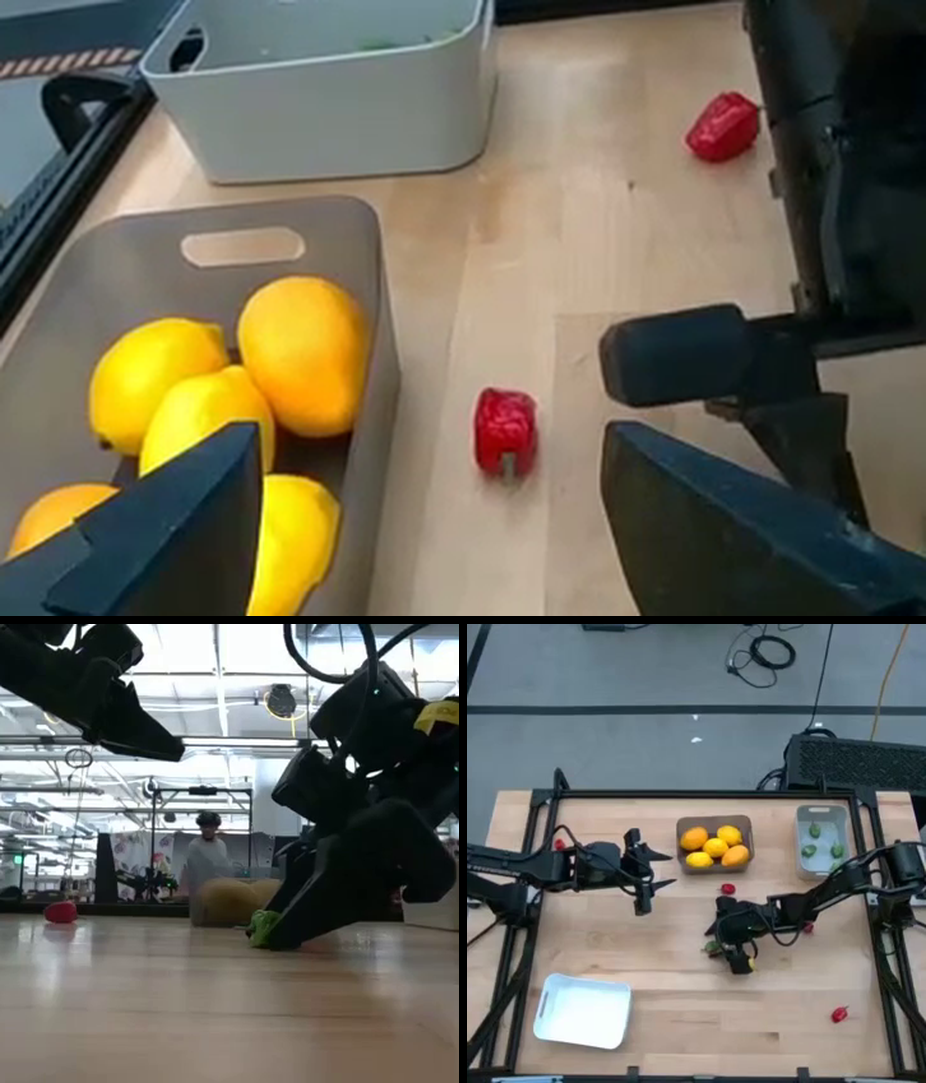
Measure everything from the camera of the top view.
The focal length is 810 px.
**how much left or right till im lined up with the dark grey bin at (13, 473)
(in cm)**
14.4 centimeters left.

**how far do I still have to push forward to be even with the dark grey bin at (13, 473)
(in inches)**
6.7 inches or so.

